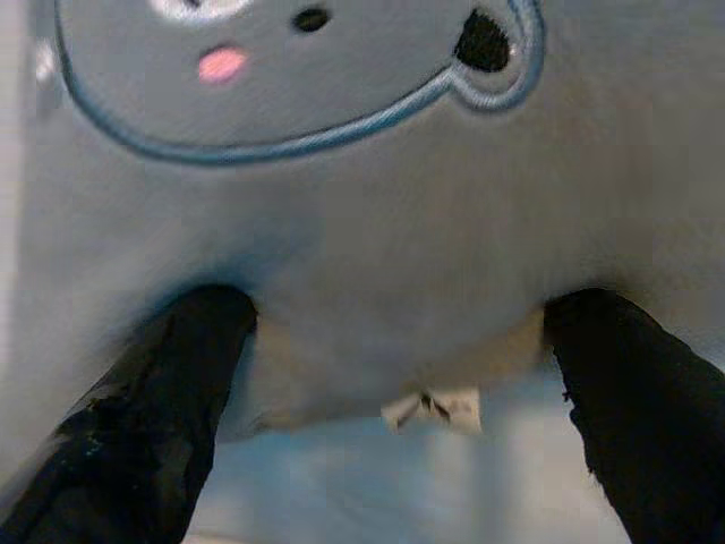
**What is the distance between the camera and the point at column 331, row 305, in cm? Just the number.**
9.1

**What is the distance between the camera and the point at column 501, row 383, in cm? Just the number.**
11.0

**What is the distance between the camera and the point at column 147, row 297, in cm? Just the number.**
8.9

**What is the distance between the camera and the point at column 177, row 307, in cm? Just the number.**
7.7

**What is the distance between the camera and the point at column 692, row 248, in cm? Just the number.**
8.2

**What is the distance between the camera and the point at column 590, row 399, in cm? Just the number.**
7.9

